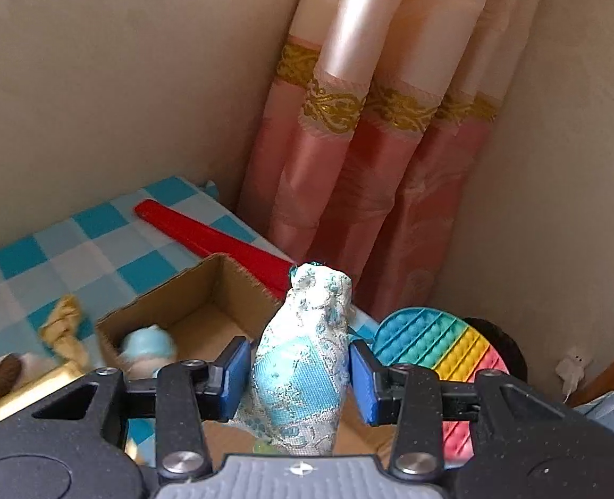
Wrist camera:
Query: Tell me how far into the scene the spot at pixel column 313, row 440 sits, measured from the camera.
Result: Somewhere near 11 cm.
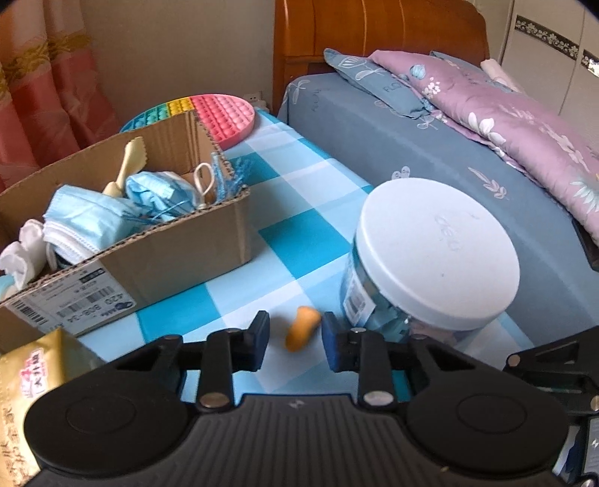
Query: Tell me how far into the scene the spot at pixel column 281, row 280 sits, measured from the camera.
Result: Somewhere near 19 cm.
